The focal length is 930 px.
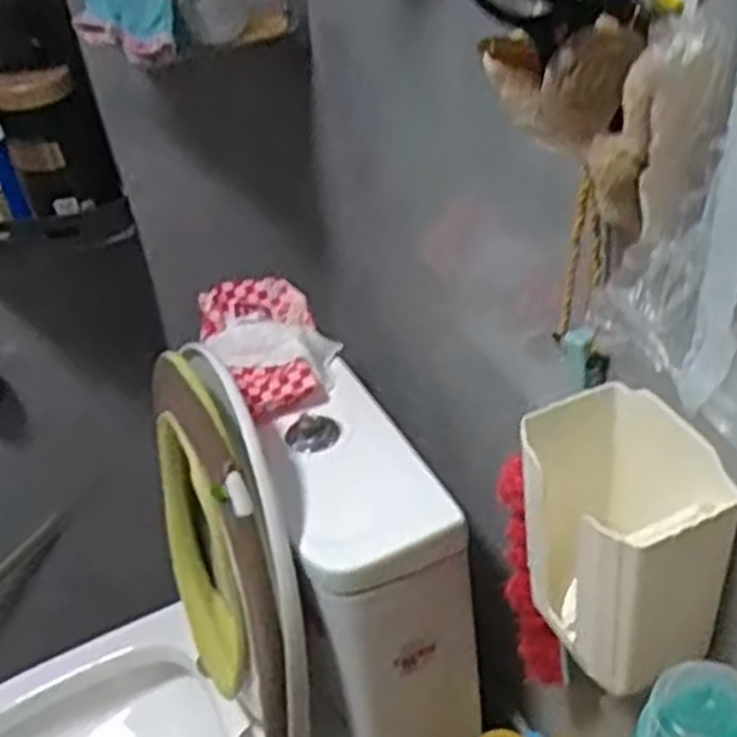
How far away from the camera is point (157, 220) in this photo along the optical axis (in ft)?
3.879

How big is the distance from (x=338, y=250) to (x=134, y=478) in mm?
647

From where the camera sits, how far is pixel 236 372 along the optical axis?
97.9 cm

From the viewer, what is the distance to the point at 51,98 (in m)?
1.040

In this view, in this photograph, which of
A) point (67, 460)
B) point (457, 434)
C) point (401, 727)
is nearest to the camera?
point (401, 727)

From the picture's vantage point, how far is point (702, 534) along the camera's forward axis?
52.7 centimetres

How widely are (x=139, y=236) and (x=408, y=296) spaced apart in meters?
0.345

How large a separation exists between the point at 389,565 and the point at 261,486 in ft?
0.425

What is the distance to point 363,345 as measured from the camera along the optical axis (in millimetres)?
1126

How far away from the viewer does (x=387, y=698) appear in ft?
2.999

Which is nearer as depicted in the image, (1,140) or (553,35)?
(553,35)

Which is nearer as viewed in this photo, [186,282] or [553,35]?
[553,35]

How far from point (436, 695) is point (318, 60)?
68.6 centimetres

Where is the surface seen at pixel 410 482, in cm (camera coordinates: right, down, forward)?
(4.1, 10.6, 85.7)

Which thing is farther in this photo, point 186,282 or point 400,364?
point 186,282

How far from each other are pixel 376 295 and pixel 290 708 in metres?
0.476

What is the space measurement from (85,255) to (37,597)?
0.662 metres

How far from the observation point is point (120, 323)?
1336mm

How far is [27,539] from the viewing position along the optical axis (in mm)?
1481

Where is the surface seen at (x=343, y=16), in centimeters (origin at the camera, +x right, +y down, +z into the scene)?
(-2.3, -36.0, 99.4)

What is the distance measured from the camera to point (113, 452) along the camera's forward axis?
1512mm

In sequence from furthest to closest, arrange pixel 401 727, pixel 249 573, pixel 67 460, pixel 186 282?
pixel 67 460
pixel 186 282
pixel 401 727
pixel 249 573

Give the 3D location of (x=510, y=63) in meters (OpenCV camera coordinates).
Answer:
(0.071, -0.150, 0.468)
